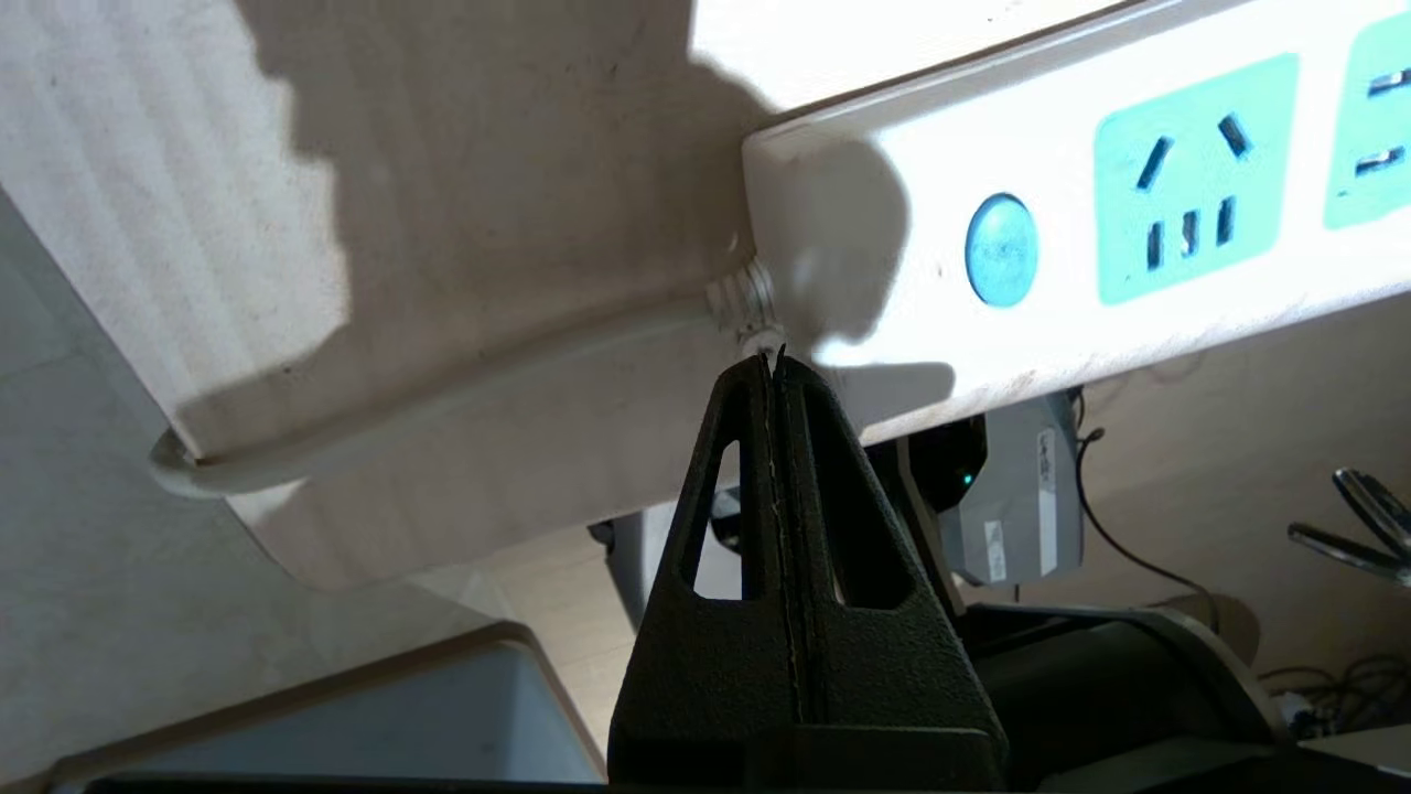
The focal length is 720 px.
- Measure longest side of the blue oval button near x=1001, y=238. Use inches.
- Around 0.8 inches
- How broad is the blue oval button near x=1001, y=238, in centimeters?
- Around 1.3 centimeters
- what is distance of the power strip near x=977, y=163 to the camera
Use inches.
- Around 4.8 inches
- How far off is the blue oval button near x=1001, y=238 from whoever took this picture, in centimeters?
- Around 12.6 centimeters
